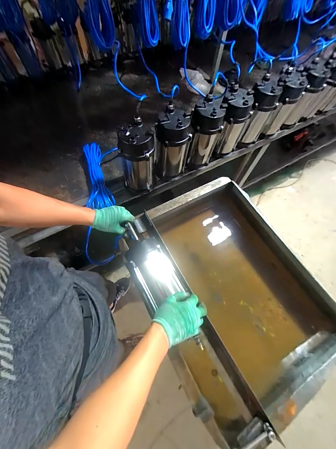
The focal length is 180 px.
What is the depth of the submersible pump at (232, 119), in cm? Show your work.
Edge pixels: (235, 71), (221, 157)
True size ≈ 38.3 cm
Size in pixels = √((235 − 221)² + (157 − 71)²) = 87 px
Depth = focal length × true size / size in pixels = 180 × 38.3 / 87 = 79.2 cm
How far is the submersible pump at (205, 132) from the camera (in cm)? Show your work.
Edge pixels: (210, 94), (197, 169)
True size ≈ 31.5 cm
Size in pixels = √((210 − 197)² + (169 − 94)²) = 76 px
Depth = focal length × true size / size in pixels = 180 × 31.5 / 76 = 74.6 cm
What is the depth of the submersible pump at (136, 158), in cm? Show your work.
Edge pixels: (136, 115), (136, 192)
True size ≈ 28.7 cm
Size in pixels = 192 − 115 = 77 px
Depth = focal length × true size / size in pixels = 180 × 28.7 / 77 = 67.1 cm
